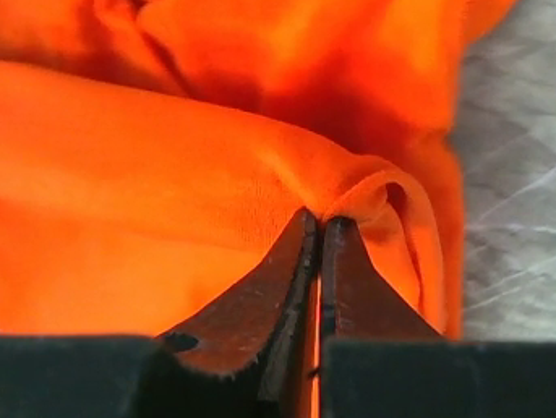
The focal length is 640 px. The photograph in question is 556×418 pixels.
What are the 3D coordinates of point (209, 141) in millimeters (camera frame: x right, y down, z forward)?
(-17, -18, 167)

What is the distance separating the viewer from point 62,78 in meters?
0.199

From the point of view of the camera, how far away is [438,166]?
18.3 cm

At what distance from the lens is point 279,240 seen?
12.2 centimetres

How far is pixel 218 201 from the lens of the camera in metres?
0.165

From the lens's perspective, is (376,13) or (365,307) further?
(376,13)

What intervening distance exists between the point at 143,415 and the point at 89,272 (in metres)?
0.246

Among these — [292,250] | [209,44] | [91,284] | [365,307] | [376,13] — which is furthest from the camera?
[91,284]

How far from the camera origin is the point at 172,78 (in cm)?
21.1

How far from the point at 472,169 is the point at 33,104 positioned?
137mm

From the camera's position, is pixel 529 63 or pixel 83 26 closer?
pixel 529 63

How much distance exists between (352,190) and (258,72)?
2.60 inches

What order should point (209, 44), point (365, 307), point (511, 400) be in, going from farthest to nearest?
point (209, 44)
point (365, 307)
point (511, 400)

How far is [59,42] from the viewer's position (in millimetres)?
228

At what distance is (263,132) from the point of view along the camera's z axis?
160 mm

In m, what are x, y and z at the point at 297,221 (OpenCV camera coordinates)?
(0.004, 0.002, 0.134)

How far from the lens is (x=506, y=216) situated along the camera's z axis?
0.199 m

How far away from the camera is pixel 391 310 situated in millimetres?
88

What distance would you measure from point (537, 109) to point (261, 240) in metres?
0.087

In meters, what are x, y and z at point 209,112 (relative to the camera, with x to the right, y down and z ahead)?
(-0.018, -0.026, 0.173)

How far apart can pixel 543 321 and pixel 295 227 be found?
0.126m

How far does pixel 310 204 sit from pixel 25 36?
14.9 centimetres

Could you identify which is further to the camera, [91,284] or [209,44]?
[91,284]
